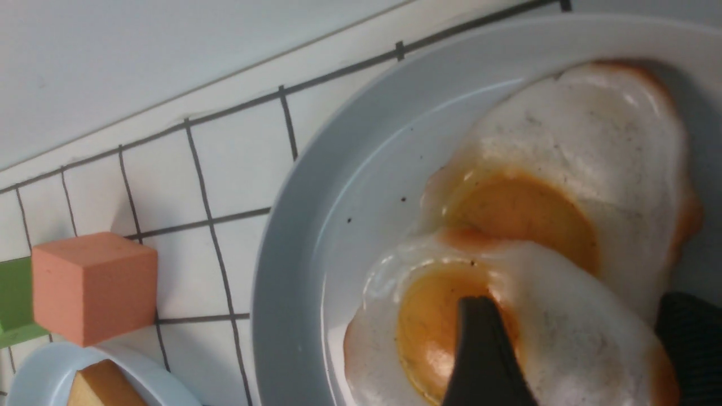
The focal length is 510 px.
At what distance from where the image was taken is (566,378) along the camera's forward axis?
0.11 meters

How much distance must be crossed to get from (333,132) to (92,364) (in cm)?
18.2

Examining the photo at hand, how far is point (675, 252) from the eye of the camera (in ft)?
0.39

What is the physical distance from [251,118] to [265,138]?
0.01m

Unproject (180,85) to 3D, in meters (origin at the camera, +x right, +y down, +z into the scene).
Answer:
(-0.078, -0.052, 0.210)

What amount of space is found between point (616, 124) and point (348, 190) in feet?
0.27

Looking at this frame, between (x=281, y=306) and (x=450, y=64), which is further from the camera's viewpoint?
(x=281, y=306)

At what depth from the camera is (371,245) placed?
6.76 inches

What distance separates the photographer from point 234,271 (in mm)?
211

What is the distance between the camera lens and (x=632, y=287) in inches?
4.77

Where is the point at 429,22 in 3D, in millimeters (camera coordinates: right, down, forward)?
(17, -57, 155)

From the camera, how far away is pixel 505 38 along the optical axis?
5.02 inches

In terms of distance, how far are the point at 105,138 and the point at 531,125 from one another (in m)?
0.20

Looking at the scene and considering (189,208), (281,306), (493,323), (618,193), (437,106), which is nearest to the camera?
(493,323)

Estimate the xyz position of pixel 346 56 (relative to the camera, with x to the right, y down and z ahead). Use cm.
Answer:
(-0.9, -5.2, 17.2)

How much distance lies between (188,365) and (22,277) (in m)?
0.11

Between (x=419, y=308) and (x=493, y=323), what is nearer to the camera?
(x=493, y=323)

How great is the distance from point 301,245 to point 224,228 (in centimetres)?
5.0

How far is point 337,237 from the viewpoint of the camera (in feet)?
0.58

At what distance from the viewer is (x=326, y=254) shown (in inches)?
7.04

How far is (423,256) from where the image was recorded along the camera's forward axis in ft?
0.44

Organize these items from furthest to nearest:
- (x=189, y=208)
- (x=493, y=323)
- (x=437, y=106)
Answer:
(x=189, y=208) → (x=437, y=106) → (x=493, y=323)

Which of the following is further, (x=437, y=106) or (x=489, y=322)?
(x=437, y=106)
